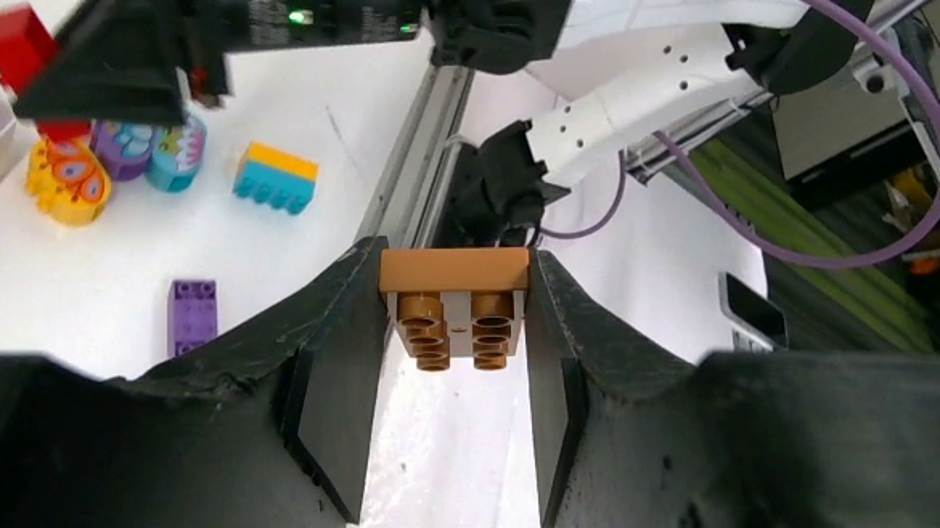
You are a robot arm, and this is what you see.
### If the purple flower-printed brick at (121,146) is struck on the side facing toward the blue-and-yellow brick at (275,178), which way does it get knocked from the camera's view, left or right?
Left

### Nudging the purple flower-printed brick at (121,146) so it sits nearer the image's vertical centre line means moving it which way, right or left?
Right

